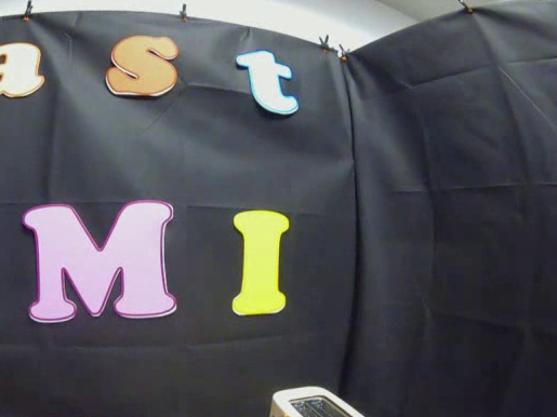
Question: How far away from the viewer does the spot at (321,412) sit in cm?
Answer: 51.5 cm

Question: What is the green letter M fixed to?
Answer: The letter M is light purple, not green, and it is fixed to a black cloth.

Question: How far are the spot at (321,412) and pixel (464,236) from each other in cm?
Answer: 66.6 cm

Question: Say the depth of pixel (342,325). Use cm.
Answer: 103.8 cm

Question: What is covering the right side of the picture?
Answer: It is a black cloth hung up like a curtain.

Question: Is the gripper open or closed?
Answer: Can't tell from this photo

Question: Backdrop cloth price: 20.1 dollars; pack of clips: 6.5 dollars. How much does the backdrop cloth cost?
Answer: 20.1 dollars

